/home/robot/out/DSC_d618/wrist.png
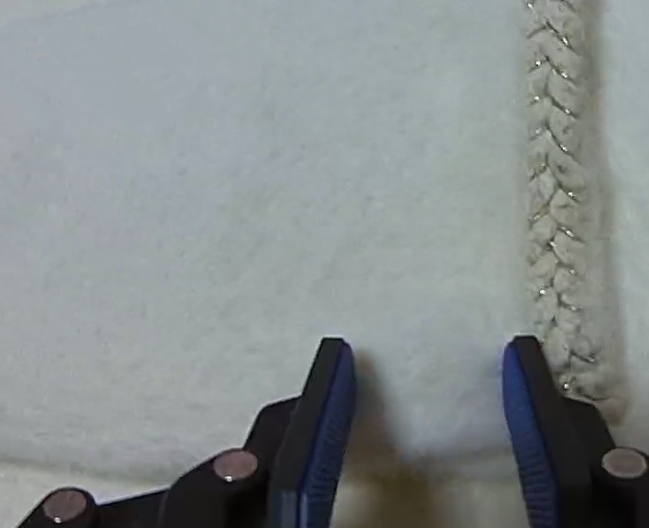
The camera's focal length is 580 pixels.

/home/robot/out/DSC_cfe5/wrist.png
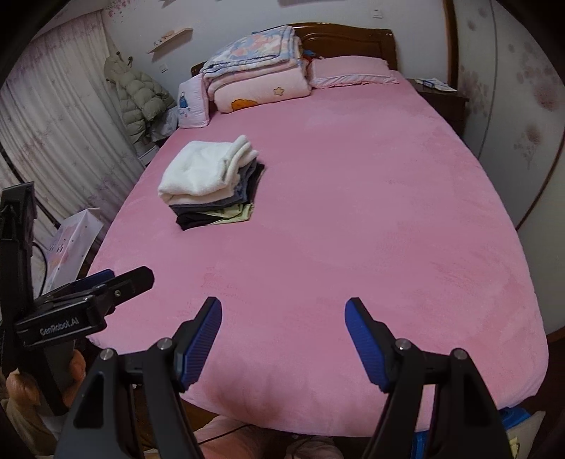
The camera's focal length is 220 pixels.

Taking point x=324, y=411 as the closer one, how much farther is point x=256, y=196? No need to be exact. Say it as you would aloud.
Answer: thirty-seven centimetres
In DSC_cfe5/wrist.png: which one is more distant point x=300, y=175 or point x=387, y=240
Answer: point x=300, y=175
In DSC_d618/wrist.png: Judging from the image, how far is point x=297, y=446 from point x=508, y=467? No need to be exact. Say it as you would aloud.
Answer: five centimetres
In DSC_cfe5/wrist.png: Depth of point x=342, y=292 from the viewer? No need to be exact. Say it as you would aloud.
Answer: forty-three centimetres
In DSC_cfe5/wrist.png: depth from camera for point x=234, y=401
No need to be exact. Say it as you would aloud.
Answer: thirty-five centimetres
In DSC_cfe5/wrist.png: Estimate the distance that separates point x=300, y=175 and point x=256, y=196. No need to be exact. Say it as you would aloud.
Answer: sixteen centimetres
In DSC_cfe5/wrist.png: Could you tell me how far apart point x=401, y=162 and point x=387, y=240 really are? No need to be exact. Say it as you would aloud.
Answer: thirty-three centimetres
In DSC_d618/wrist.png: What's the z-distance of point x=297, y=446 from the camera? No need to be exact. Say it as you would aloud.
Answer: nine centimetres
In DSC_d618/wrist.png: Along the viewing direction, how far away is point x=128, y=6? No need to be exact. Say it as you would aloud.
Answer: twenty centimetres
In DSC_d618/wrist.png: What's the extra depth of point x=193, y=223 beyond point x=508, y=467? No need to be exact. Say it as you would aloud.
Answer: four centimetres
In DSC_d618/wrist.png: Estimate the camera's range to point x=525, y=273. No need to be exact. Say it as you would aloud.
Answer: thirteen centimetres
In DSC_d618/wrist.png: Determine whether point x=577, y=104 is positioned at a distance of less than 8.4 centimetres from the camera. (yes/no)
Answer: no
